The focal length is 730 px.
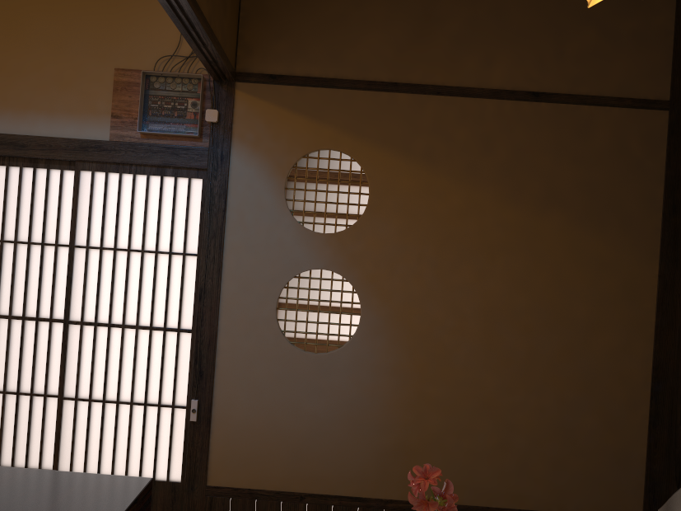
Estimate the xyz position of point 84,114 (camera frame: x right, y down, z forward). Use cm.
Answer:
(-128, -70, 360)

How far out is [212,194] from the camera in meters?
3.60

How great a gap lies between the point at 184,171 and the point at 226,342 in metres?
0.88

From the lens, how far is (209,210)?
360cm

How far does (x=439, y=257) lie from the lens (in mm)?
3612

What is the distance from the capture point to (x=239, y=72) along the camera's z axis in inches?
142

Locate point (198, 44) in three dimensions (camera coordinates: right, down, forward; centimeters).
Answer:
(-59, -88, 303)

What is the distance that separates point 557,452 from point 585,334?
60 centimetres

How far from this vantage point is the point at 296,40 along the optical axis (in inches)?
142

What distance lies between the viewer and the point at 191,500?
142 inches

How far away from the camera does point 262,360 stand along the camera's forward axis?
3606 millimetres

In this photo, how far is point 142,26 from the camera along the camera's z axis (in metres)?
3.60

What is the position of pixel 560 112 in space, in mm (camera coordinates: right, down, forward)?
(1083, -705, 3614)

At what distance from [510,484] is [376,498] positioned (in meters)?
0.66

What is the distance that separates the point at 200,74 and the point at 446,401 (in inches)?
79.0

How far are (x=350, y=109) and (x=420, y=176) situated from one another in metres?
0.48

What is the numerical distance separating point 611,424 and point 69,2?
3400 millimetres

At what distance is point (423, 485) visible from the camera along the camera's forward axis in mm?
1677
